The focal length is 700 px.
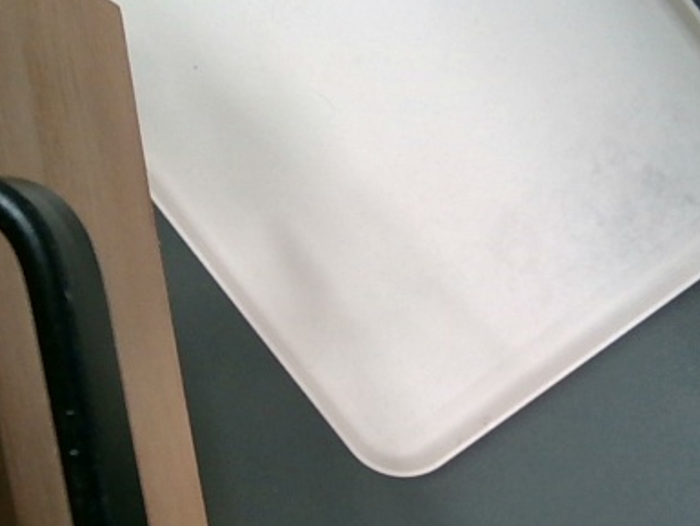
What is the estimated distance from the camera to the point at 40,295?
4.40 inches

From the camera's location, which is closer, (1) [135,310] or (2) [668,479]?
(1) [135,310]

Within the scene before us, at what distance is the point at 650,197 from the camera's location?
1.130 feet

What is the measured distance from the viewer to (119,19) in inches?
8.75

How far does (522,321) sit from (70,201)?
246 millimetres

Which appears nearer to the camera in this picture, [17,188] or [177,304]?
[17,188]

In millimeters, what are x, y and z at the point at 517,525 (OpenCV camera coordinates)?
(92, 144, 368)

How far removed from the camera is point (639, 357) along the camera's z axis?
1.150 feet

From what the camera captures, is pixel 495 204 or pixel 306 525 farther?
pixel 306 525

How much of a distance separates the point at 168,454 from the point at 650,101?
278 mm

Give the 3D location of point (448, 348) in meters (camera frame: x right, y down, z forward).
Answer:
(0.053, 0.046, 0.369)

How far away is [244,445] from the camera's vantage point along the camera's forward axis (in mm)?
396

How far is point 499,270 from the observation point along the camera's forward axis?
0.362 meters

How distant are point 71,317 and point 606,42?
0.310m

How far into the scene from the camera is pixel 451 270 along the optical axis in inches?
14.42

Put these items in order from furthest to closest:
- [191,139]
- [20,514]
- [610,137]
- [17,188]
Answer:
[191,139] → [610,137] → [20,514] → [17,188]

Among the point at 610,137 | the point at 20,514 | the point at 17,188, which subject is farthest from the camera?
the point at 610,137

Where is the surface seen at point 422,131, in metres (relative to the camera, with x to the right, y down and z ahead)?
(0.038, -0.066, 0.365)

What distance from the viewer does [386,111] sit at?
1.207 ft

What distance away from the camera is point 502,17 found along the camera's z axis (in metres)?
0.354

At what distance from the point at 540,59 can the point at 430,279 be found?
12.3 cm

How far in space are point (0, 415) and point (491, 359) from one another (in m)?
0.267
